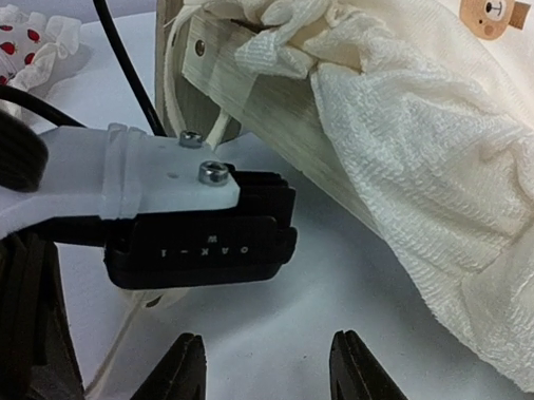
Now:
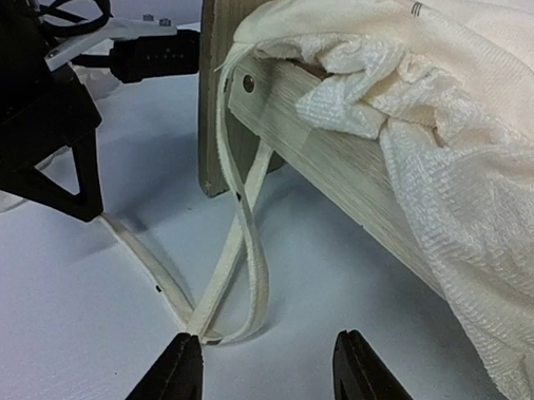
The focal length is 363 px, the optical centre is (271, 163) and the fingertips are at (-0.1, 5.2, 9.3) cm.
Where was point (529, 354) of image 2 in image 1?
[464, 279]
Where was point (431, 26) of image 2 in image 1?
out of view
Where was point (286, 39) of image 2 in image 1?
out of view
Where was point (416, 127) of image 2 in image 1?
[344, 68]
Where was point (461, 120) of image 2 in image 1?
[380, 54]
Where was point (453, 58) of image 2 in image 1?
[376, 4]
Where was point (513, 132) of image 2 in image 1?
[431, 63]
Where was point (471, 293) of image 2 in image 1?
[397, 214]
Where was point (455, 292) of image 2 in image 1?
[381, 214]
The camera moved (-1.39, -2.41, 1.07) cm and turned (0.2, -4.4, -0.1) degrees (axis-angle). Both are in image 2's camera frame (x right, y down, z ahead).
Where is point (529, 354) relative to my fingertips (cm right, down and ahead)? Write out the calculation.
Match in image 1: (464, 279)
Lens distortion: too large to triangulate
Estimated depth ≈ 8.5 cm
Right of the camera ≈ 8.3 cm
Down from the camera ≈ 6.1 cm
From the fingertips = (right, down, depth) − fingertips = (8.3, 6.1, 8.5) − (-0.1, 5.2, 9.3) = (8.4, 0.9, -0.8) cm
If I closed now, would that point be between the fingertips? no
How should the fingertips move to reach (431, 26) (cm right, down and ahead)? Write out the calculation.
Match in image 1: out of view, so can't triangulate
Estimated depth ≈ 11.1 cm
Right of the camera ≈ 5.5 cm
Down from the camera ≈ -4.7 cm
From the fingertips = (right, down, depth) − fingertips = (5.5, -4.7, 11.1) − (-0.1, 5.2, 9.3) = (5.6, -9.9, 1.8) cm
If I closed now, would that point be between the fingertips? no
